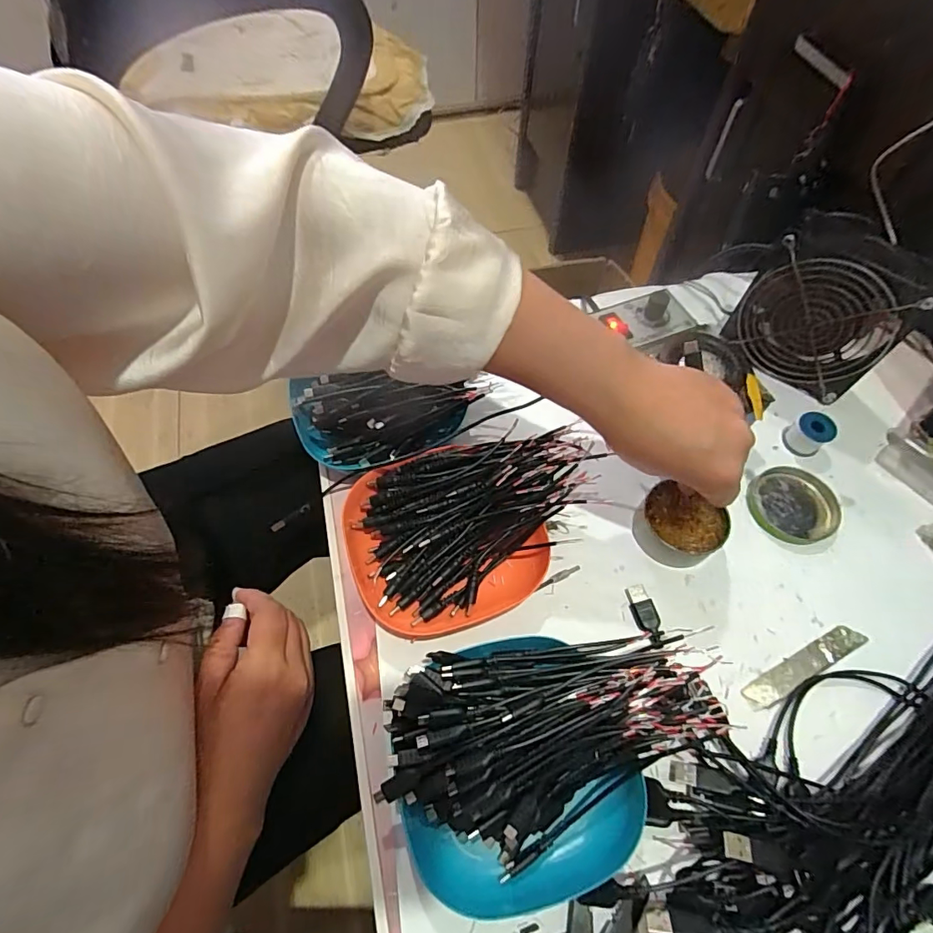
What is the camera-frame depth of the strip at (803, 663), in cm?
34.3
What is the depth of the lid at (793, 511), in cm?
40.0
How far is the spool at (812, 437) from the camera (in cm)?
41.8
